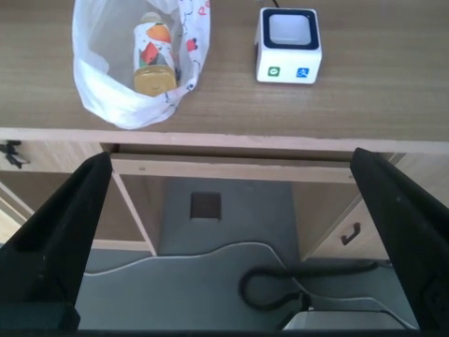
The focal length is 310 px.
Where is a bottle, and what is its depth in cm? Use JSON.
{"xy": [154, 59], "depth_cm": 45.0}
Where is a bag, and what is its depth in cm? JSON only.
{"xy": [106, 19], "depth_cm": 51.4}
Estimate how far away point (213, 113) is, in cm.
47.7
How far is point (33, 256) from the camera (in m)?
0.078
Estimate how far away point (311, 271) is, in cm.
105.5
